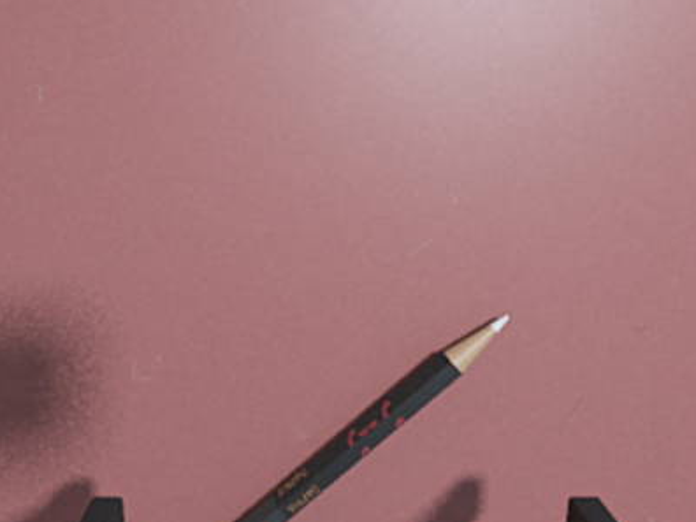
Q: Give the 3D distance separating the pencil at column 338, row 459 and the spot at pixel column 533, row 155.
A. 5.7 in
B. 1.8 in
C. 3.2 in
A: C
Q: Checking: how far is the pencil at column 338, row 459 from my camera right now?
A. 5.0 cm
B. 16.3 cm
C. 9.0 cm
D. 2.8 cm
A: B
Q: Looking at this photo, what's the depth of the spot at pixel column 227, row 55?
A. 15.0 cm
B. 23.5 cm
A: A
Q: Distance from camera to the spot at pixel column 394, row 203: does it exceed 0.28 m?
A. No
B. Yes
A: A
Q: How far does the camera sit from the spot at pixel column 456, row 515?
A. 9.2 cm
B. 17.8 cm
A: B
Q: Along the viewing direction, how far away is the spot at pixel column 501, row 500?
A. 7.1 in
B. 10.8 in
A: A
